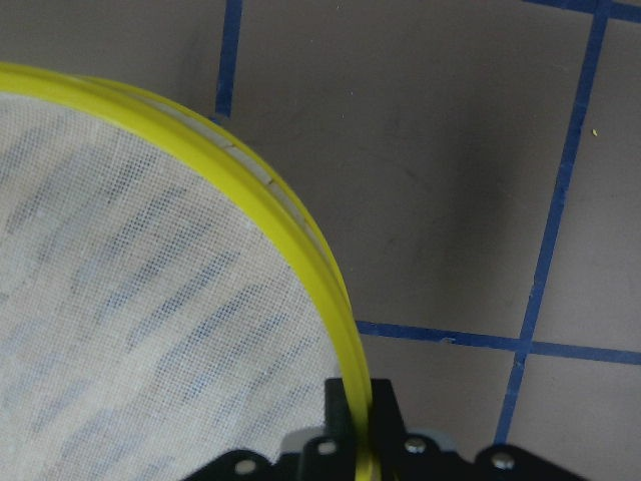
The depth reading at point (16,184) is 151 millimetres.
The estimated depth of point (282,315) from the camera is 162 millimetres.
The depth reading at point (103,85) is 122 millimetres.
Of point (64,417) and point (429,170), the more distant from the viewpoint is point (429,170).
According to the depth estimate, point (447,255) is 332 millimetres from the camera.
